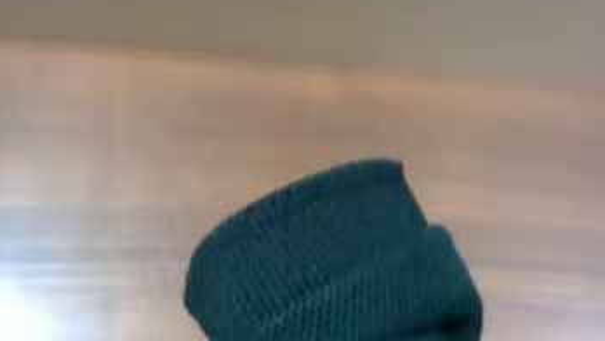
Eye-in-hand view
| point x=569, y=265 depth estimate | 23 in |
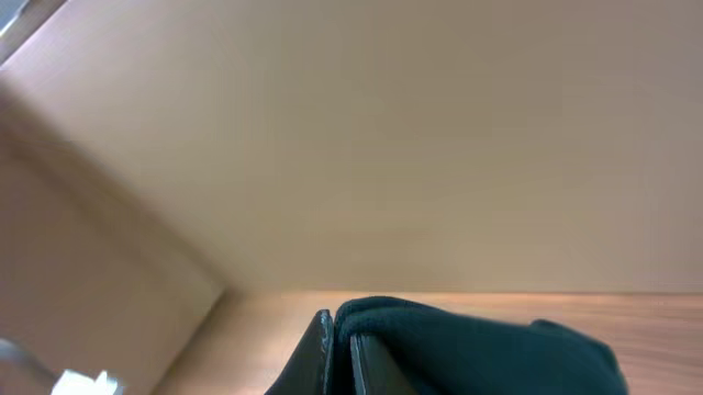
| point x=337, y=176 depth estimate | 25 in |
